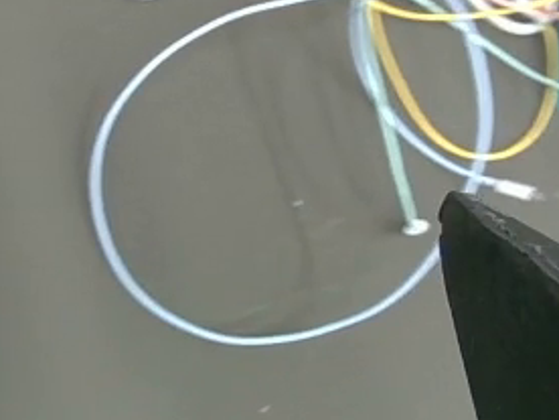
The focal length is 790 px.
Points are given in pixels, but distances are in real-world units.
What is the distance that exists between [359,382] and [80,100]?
17.9 cm

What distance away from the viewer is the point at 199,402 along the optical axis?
34.5 cm

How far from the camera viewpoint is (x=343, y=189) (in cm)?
38.7

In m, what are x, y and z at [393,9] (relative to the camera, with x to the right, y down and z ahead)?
(0.060, -0.105, 0.413)

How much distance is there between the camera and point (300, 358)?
0.364 m

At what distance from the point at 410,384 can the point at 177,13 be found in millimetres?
204

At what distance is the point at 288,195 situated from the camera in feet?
1.233

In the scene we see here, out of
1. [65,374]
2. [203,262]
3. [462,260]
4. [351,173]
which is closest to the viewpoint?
[462,260]

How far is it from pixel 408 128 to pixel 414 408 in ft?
0.436

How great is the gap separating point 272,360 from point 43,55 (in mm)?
169

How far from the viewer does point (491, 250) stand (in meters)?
0.127

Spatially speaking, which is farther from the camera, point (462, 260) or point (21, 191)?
point (21, 191)

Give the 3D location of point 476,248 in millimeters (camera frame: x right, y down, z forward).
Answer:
(32, 6, 134)

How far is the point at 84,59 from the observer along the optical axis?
0.351m

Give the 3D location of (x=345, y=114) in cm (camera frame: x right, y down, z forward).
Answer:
(3.2, -4.8, 39.4)

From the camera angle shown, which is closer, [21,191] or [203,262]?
[21,191]

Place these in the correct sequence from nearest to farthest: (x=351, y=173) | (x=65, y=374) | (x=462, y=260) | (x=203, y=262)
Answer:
(x=462, y=260)
(x=65, y=374)
(x=203, y=262)
(x=351, y=173)

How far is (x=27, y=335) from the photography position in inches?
12.72

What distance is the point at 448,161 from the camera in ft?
1.346

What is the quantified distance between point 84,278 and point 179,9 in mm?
136

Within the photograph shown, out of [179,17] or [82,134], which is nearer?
[82,134]

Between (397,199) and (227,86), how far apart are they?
0.329 ft

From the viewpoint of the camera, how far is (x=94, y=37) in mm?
354
